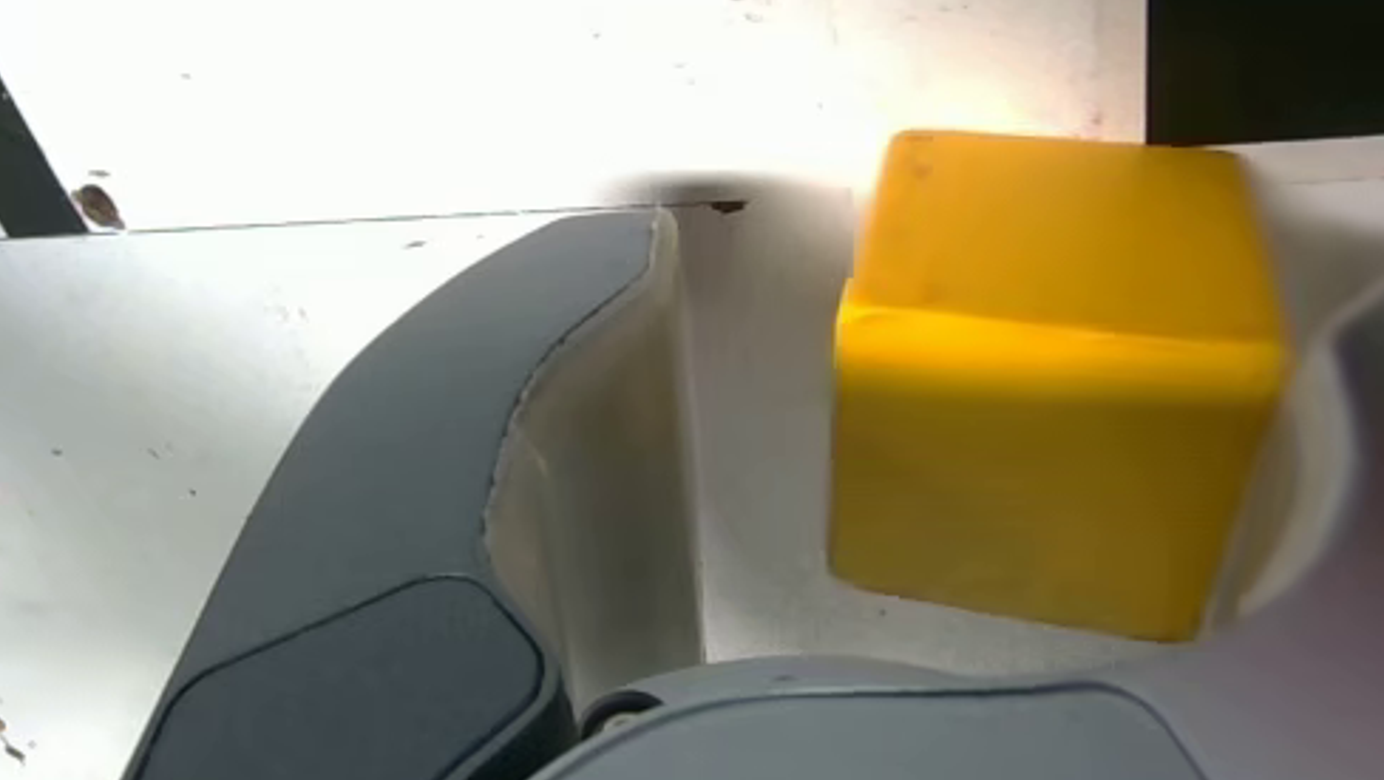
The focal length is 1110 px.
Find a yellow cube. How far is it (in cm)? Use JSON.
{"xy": [1064, 358], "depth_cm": 10.0}
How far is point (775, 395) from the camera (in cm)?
16.8
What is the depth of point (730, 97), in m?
0.14
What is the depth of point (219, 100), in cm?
16.7
